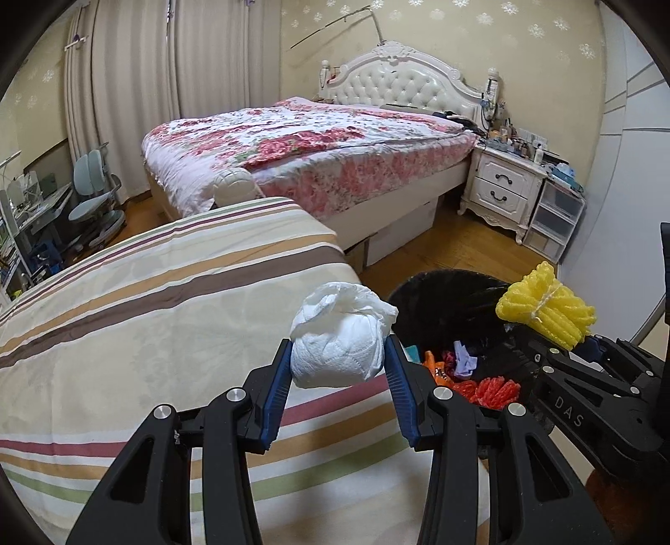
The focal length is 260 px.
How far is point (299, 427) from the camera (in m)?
0.135
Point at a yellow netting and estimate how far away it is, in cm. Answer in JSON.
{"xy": [543, 306], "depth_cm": 12.8}
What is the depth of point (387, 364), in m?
0.103
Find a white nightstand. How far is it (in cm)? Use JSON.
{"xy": [501, 183], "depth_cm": 135.4}
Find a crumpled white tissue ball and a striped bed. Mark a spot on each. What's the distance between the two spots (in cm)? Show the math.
Crumpled white tissue ball: at (339, 335), depth: about 10.6 cm
Striped bed: at (145, 319), depth: about 18.8 cm
Offset across the image: about 18.0 cm
Depth offset = 18.8 - 10.6 = 8.2 cm
Straight-line distance = sqrt(offset across the image^2 + depth offset^2) = sqrt(18.0^2 + 8.2^2) = 19.8 cm
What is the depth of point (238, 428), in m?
0.064
